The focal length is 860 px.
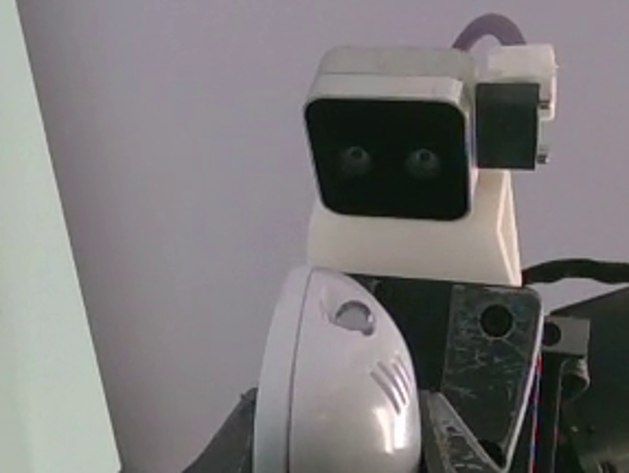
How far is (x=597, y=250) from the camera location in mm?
800

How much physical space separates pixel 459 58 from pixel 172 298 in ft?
2.138

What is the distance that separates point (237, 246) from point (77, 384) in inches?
7.94

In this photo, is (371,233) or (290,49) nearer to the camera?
(371,233)

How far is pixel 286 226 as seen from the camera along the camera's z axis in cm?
82.5

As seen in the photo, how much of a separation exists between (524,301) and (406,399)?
0.350 ft

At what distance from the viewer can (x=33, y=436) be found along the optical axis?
61.8cm

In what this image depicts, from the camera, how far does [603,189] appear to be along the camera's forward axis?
79.4cm

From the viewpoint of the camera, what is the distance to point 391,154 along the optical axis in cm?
22.1

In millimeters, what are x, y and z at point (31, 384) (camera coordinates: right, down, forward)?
(-206, 109, 631)

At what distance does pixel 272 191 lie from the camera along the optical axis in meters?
0.823

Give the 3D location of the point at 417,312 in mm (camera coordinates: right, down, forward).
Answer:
(26, 19, 212)

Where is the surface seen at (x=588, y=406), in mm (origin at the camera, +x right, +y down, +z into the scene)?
(90, 56, 274)

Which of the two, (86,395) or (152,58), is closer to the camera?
(86,395)

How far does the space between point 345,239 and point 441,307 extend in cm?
3.7

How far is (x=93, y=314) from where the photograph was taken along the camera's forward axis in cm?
84.6

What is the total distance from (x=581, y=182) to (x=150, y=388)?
46.2cm

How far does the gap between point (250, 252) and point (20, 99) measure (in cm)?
24.6

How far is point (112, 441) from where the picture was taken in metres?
0.776

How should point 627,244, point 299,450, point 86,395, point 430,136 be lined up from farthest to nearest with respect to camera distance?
point 627,244 > point 86,395 > point 430,136 > point 299,450

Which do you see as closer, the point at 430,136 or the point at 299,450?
the point at 299,450

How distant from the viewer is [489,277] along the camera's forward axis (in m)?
0.223

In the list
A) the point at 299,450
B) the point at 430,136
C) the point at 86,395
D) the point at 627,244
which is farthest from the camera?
the point at 627,244
